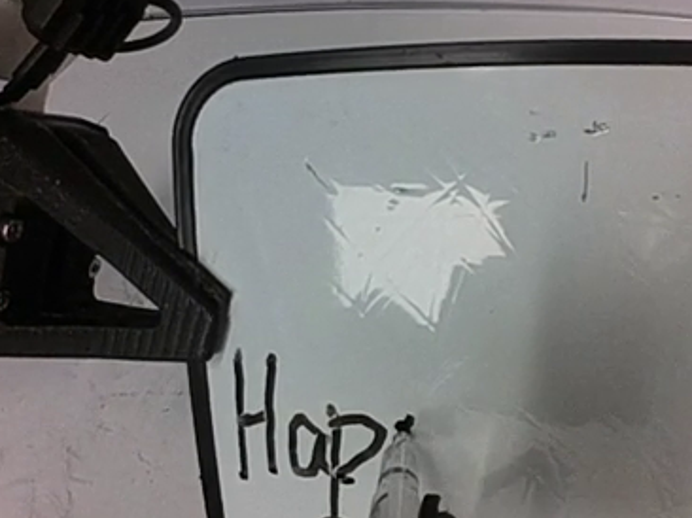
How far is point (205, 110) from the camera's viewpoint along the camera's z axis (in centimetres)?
15.4

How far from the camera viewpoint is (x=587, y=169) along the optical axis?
129 mm

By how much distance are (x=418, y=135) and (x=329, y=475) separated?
0.090 m

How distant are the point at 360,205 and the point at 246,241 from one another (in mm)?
30

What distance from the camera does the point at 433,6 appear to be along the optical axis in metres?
0.610

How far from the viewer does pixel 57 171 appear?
0.524 ft

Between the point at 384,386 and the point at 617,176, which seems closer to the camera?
the point at 617,176

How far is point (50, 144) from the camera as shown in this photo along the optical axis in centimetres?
16.4

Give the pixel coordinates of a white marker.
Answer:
[394,507]

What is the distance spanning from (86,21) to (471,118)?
0.110 metres

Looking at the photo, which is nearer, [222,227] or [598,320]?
[598,320]

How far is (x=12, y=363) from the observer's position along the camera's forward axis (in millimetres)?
392

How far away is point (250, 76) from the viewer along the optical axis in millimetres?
148

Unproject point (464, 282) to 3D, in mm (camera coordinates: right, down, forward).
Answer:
(26, 5, 143)

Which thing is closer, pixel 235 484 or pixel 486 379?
pixel 486 379

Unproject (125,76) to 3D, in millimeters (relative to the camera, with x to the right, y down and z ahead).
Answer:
(-233, -188, 640)

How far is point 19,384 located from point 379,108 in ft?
1.113

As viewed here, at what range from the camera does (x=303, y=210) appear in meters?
0.151
